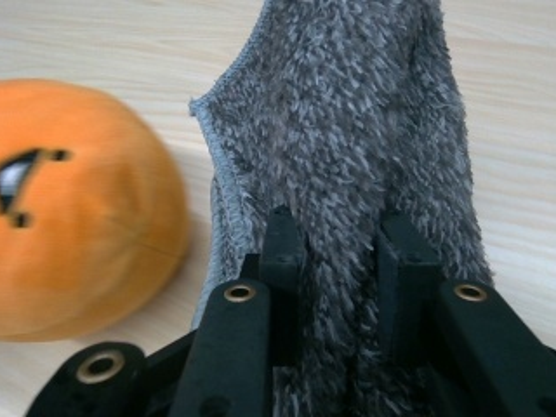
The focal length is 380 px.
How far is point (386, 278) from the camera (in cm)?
7.9
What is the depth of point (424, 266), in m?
0.073
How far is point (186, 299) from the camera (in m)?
0.212
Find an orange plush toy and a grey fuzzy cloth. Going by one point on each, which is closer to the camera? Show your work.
Orange plush toy: pixel (63, 219), depth ≈ 14.8 cm
Grey fuzzy cloth: pixel (329, 115), depth ≈ 9.2 cm
Depths: 9.2 < 14.8
Closer to the camera: grey fuzzy cloth
